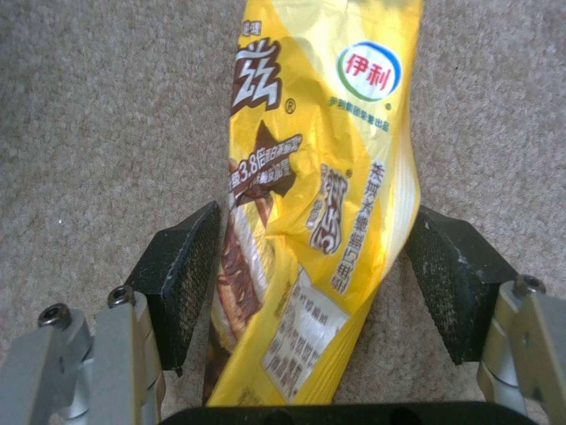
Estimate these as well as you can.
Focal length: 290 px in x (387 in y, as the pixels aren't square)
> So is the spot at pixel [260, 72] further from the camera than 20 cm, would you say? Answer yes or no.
no
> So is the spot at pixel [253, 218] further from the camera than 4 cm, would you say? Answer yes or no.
yes
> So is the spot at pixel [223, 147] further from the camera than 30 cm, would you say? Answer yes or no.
no
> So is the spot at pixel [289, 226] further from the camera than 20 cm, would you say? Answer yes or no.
no
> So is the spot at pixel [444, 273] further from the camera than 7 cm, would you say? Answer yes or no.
yes
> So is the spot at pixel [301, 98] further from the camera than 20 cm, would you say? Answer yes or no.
no
